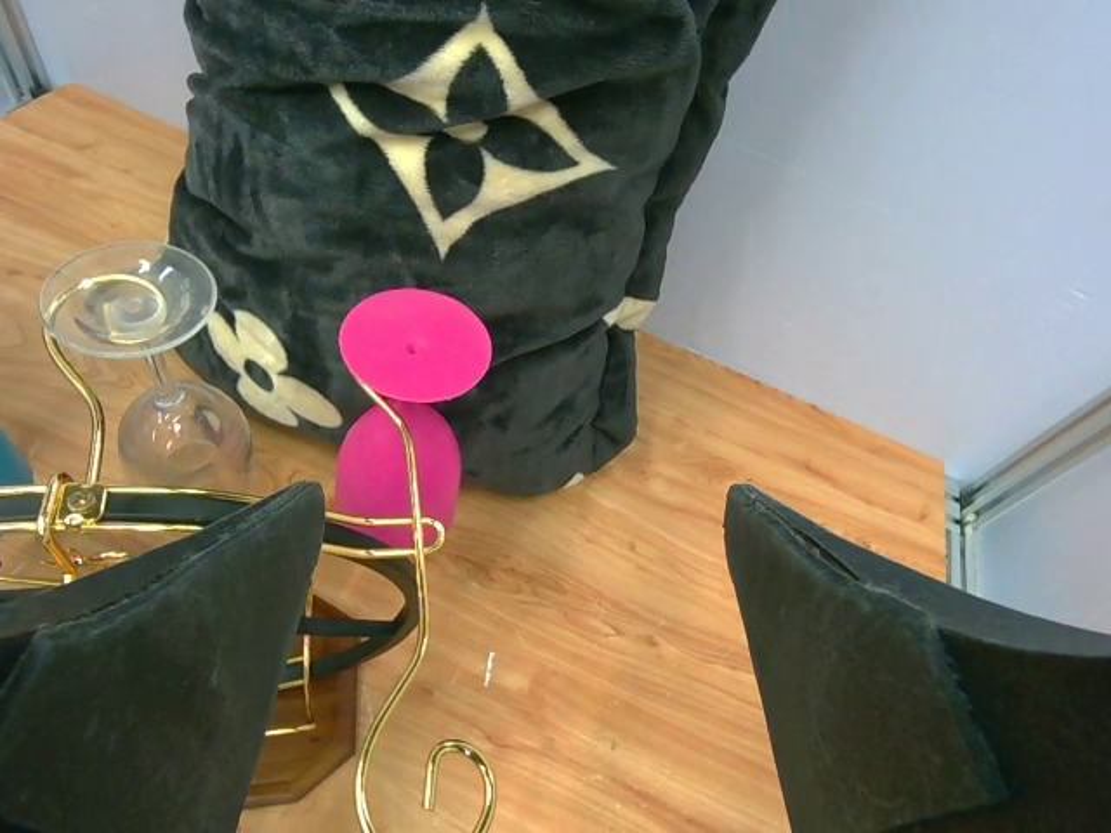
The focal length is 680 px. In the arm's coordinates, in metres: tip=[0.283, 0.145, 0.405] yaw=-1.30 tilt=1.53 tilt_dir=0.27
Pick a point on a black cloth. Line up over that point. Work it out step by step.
Black cloth: at (499, 155)
Going straight down, the gripper lands at: (410, 792)
Gap right in the picture ≈ -0.006 m (measured parallel to the ground, though from here the point appears right of the landing spot)
Gap up in the picture ≈ 0.257 m
Picture right, in the arm's axes = (cos(yaw), sin(yaw)) = (cos(-1.30), sin(-1.30)) = (0.267, -0.964)
Picture up, in the arm's axes = (-sin(yaw), cos(yaw)) = (0.964, 0.267)
Move = gap right * picture right + gap up * picture up = -0.006 * (0.267, -0.964) + 0.257 * (0.964, 0.267) = (0.246, 0.074) m
Goal = tip + move = (0.283, 0.145) + (0.246, 0.074) = (0.529, 0.219) m
Length of the move = sqrt(0.246^2 + 0.074^2) = 0.257 m
Lined up before moving (within 0.02 m)? 0.257 >= 0.02, so no
